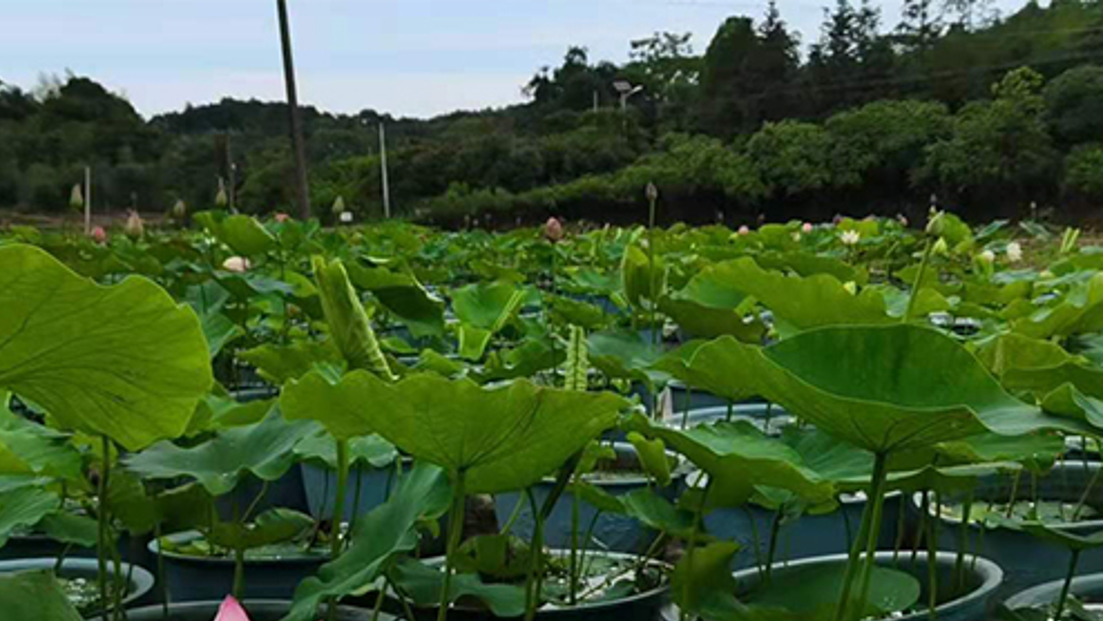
depth from camera for the green lotus leaf at (x=880, y=387)
Give it in feet.
7.5 feet.
Camera-to-lotus stem at (x=443, y=608) range, in feet?
8.5 feet.
Length of the straight line joining the lotus stem at (x=443, y=608) and the green lotus leaf at (x=880, y=387), in feet?
2.2 feet.
